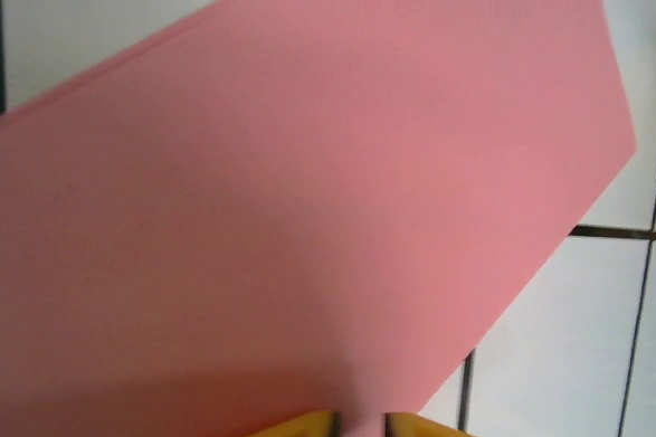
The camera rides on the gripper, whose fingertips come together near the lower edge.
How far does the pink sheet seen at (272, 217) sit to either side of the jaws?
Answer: Left 17 millimetres
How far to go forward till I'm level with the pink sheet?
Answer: 9 millimetres
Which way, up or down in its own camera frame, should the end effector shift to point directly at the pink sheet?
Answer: Up
